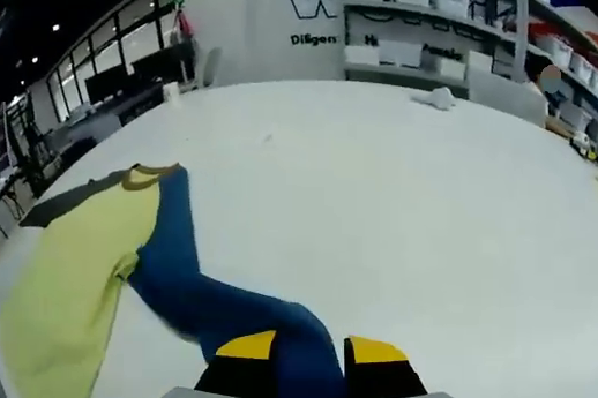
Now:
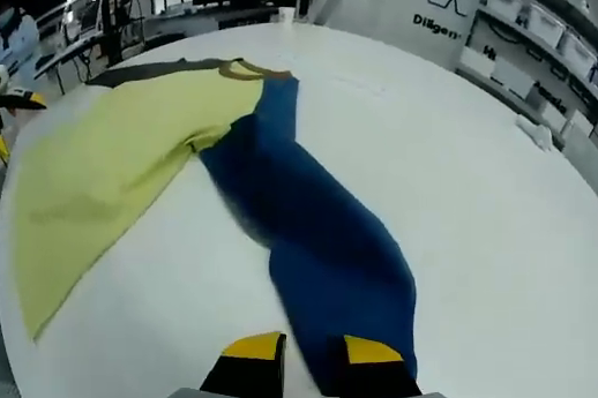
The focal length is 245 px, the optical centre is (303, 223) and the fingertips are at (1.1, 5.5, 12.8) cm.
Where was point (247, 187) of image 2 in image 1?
[172, 302]
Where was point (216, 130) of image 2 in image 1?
[132, 256]
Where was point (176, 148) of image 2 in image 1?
[108, 282]
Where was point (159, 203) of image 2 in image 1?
[115, 334]
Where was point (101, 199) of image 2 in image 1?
[72, 342]
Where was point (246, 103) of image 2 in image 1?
[149, 215]
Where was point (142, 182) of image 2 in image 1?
[97, 319]
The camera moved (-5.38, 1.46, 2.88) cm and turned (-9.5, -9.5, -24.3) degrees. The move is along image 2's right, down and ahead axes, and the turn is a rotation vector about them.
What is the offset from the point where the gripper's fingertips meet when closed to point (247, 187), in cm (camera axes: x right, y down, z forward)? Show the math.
In image 1: (172, 302)
Lens distortion: too large to triangulate
Estimated depth ≈ 17.7 cm
Right of the camera = (x - centre x) · depth / focal length = (247 - 303) · 17.7 / 245 = -4.0 cm
Down from the camera = (y - centre y) · depth / focal length = (187 - 223) · 17.7 / 245 = -2.6 cm
Offset = (right, down, depth) - fingertips = (-4.0, -2.6, 17.7) - (1.1, 5.5, 12.8) = (-5.1, -8.1, 4.9) cm
Would closing now pinch that exact spot? no
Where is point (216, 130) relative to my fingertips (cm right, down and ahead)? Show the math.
In image 1: (132, 256)
Lens distortion: large, but it mostly cancels out here
Corrected for the turn = (132, 256) rotated by (9.5, 9.5, 24.3) degrees = (193, 156)
Parallax in y = 156 - 130 = 26 px
Pixels from centre = 156 - 223 = -67 px
Depth = (focal length · move down - pixels from centre · move ahead) / parallax = (245 · 1.46 - (-67) · 2.88) / 26 = (357.7 - (-192.96)) / 26 = 550.66 / 26 = 21.2 cm
Right of the camera ≈ -8.3 cm
Down from the camera ≈ -8.9 cm
Offset = (right, down, depth) - fingertips = (-8.3, -8.9, 21.2) - (1.1, 5.5, 12.8) = (-9.4, -14.4, 8.4) cm
Would closing now pinch that exact spot? no
